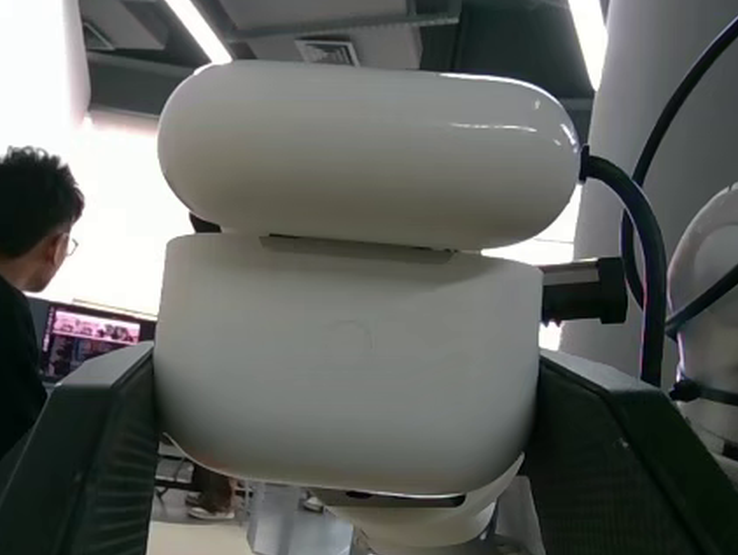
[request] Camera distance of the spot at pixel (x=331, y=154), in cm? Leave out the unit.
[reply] 7.8
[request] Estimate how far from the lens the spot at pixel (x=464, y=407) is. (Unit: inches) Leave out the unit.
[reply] 3.4
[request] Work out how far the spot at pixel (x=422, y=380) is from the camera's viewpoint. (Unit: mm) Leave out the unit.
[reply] 86
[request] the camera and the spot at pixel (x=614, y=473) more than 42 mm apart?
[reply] yes
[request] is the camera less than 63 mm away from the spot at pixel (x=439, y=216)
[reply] no
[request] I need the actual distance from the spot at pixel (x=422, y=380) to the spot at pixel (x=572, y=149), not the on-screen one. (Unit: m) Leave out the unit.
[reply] 0.032
